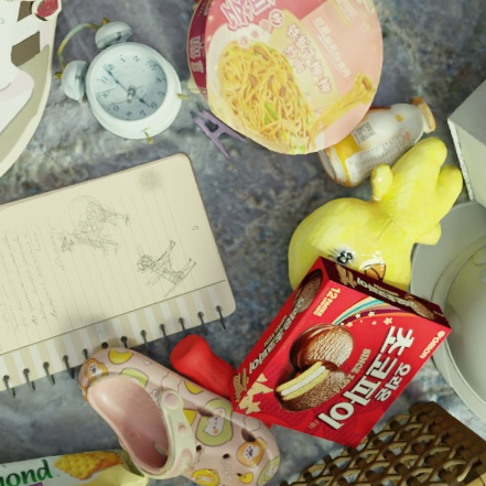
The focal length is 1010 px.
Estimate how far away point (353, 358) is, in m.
0.873
